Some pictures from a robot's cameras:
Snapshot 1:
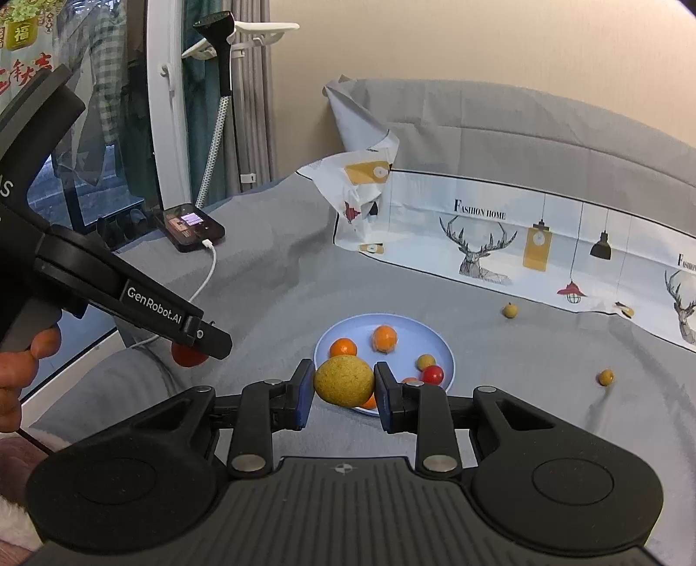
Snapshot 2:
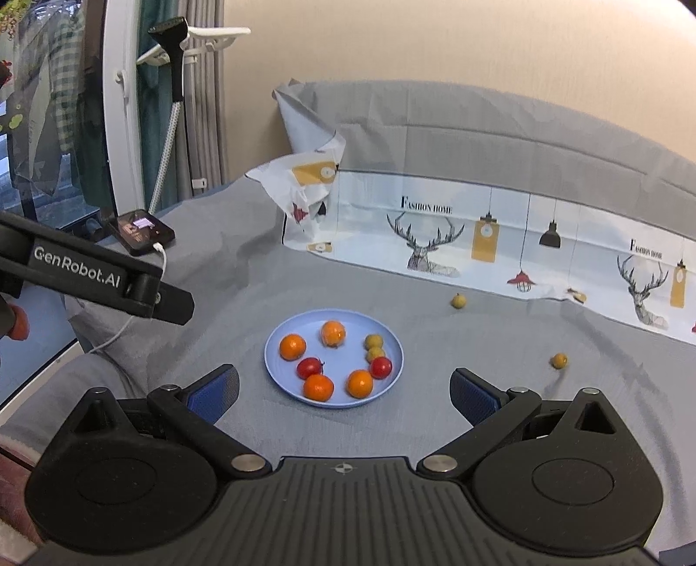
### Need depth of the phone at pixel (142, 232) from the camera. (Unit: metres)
0.425

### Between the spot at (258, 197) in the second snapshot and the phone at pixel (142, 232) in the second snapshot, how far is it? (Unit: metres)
0.272

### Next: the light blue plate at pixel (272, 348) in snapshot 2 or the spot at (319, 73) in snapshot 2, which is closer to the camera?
light blue plate at pixel (272, 348) in snapshot 2

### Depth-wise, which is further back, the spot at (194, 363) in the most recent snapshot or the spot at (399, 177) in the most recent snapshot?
spot at (399, 177) in the most recent snapshot

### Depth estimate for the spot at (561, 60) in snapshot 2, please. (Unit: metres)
0.564

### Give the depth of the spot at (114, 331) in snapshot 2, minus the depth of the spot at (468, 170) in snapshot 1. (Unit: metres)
-0.351

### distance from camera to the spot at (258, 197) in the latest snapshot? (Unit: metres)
0.639

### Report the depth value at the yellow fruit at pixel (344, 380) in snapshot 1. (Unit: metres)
0.123

